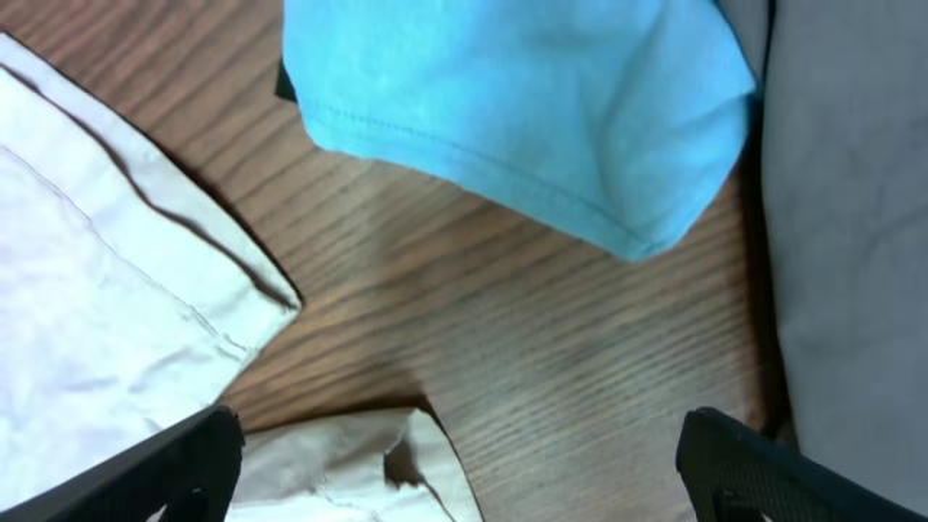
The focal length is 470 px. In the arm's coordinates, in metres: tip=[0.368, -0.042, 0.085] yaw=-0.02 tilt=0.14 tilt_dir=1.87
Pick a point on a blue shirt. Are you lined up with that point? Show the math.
Blue shirt: pixel (508, 102)
Going straight down, the gripper lands at: (471, 280)
Gap right in the picture ≈ 0.011 m
Gap up in the picture ≈ 0.065 m
Picture right, in the arm's axes = (cos(yaw), sin(yaw)) = (cos(-0.02), sin(-0.02)) = (1.000, -0.020)
Picture up, in the arm's axes = (-sin(yaw), cos(yaw)) = (0.020, 1.000)
Move = gap right * picture right + gap up * picture up = 0.011 * (1.000, -0.020) + 0.065 * (0.020, 1.000) = (0.012, 0.065) m
New position = tip + move = (0.368, -0.042) + (0.012, 0.065) = (0.380, 0.023) m
Length of the move = sqrt(0.012^2 + 0.065^2) = 0.066 m
Lined up (within 0.02 m)? 0.066 >= 0.02, so no
